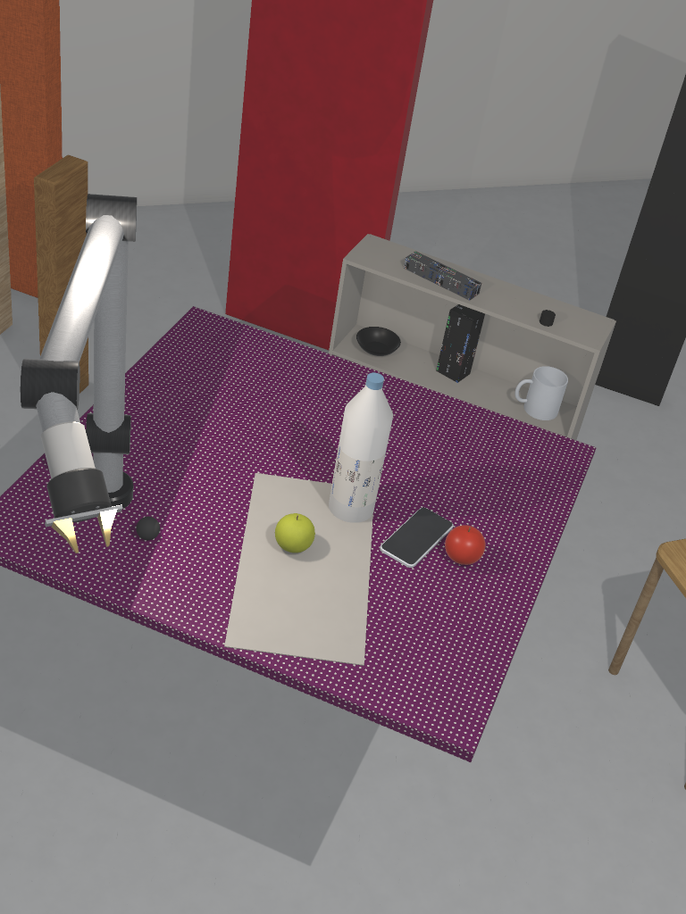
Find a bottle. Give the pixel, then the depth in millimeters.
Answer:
(361,452), 2161 millimeters

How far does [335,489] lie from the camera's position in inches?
88.49

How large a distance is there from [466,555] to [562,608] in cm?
128.2

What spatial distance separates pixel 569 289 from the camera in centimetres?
473.7

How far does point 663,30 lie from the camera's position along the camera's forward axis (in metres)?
5.11

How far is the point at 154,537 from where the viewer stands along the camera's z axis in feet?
7.06

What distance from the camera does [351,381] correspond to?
262.0 cm

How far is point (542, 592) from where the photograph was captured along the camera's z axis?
342.0 centimetres

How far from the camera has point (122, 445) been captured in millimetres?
2118

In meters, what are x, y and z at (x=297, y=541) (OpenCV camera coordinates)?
(-0.081, 0.151, 2.146)

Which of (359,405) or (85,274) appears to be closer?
(85,274)

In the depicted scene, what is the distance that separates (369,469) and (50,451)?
707 mm

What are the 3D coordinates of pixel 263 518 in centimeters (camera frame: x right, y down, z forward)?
(-15.0, 11.5, 224.8)

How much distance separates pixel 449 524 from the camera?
229.6cm

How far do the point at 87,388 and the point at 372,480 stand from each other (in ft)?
6.15

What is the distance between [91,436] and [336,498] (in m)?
0.47

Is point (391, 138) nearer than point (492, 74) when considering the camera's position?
Yes

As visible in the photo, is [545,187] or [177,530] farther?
[545,187]
